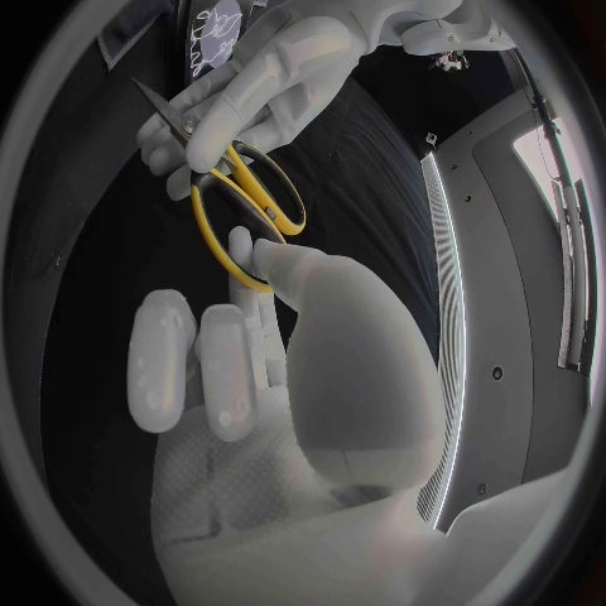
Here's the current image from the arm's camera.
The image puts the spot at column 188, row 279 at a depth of 381 mm.
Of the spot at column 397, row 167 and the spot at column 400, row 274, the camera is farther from the spot at column 397, row 167.
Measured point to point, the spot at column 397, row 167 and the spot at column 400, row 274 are 881 mm apart.
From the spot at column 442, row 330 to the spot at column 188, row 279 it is 1631 mm.
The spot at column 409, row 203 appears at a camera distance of 1130 mm.
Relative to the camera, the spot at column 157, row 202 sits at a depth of 346 mm.
